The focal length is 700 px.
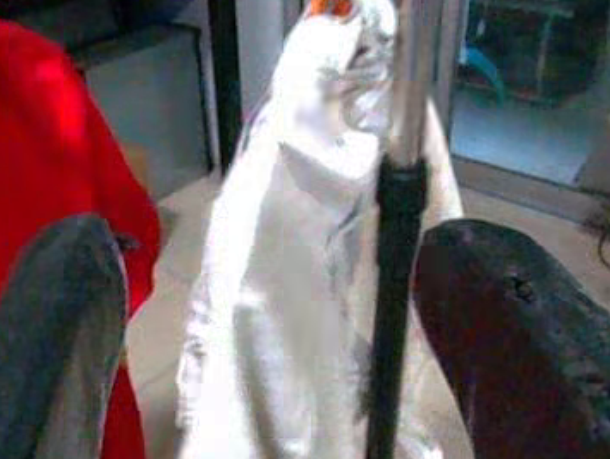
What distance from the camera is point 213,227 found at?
1.171ft

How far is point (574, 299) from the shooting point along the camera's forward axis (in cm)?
7.8

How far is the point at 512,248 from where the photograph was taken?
0.090 metres

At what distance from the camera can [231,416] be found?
12.89 inches

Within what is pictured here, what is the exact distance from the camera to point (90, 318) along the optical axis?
7.6cm

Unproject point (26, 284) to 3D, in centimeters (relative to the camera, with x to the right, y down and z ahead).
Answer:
(-3.2, 0.6, 7.7)

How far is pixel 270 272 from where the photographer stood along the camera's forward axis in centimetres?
34.0

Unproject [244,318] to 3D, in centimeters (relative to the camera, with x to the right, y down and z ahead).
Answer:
(-2.9, 4.2, 32.8)

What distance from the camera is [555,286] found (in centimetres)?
8.1

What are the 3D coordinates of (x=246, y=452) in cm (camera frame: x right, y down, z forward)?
(-2.8, 10.5, 32.8)

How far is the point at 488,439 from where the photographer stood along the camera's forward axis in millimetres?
85

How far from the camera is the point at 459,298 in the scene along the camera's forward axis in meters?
0.093
